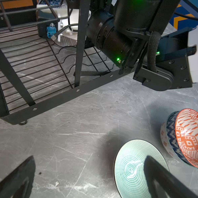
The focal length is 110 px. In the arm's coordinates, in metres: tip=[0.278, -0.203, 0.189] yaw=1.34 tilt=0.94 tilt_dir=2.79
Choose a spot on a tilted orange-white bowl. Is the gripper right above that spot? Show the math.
Tilted orange-white bowl: pixel (192, 139)
Going straight down, the gripper lands at: (75, 160)
Gap right in the image ≈ 0.292 m
Gap up in the image ≈ 0.043 m
Image right, in the arm's axes = (cos(yaw), sin(yaw)) = (cos(1.34), sin(1.34)) = (0.229, 0.973)
Image up, in the arm's axes = (-sin(yaw), cos(yaw)) = (-0.973, 0.229)
Move = gap right * image right + gap up * image up = 0.292 * (0.229, 0.973) + 0.043 * (-0.973, 0.229) = (0.025, 0.294) m
Goal = tip + move = (0.278, -0.203) + (0.025, 0.294) = (0.303, 0.091) m
Length of the move = sqrt(0.025^2 + 0.294^2) = 0.295 m
Lined up (within 0.02 m)? 0.295 >= 0.02, so no
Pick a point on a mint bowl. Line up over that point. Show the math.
Mint bowl: pixel (130, 167)
Going straight down, the gripper lands at: (75, 160)
Gap right in the image ≈ 0.122 m
Gap up in the image ≈ -0.013 m
Image right, in the arm's axes = (cos(yaw), sin(yaw)) = (cos(1.34), sin(1.34)) = (0.229, 0.973)
Image up, in the arm's axes = (-sin(yaw), cos(yaw)) = (-0.973, 0.229)
Move = gap right * image right + gap up * image up = 0.122 * (0.229, 0.973) + (-0.013) * (-0.973, 0.229) = (0.041, 0.116) m
Goal = tip + move = (0.278, -0.203) + (0.041, 0.116) = (0.319, -0.087) m
Length of the move = sqrt(0.041^2 + 0.116^2) = 0.123 m
Already lined up (within 0.02 m)? 0.123 >= 0.02, so no
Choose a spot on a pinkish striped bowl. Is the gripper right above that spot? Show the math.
Pinkish striped bowl: pixel (66, 41)
Going straight down, the gripper lands at: (75, 160)
Gap right in the image ≈ -0.046 m
Gap up in the image ≈ 0.306 m
Image right, in the arm's axes = (cos(yaw), sin(yaw)) = (cos(1.34), sin(1.34)) = (0.229, 0.973)
Image up, in the arm's axes = (-sin(yaw), cos(yaw)) = (-0.973, 0.229)
Move = gap right * image right + gap up * image up = -0.046 * (0.229, 0.973) + 0.306 * (-0.973, 0.229) = (-0.308, 0.025) m
Goal = tip + move = (0.278, -0.203) + (-0.308, 0.025) = (-0.030, -0.178) m
Length of the move = sqrt((-0.308)^2 + 0.025^2) = 0.309 m
Lined up (within 0.02 m)? 0.309 >= 0.02, so no
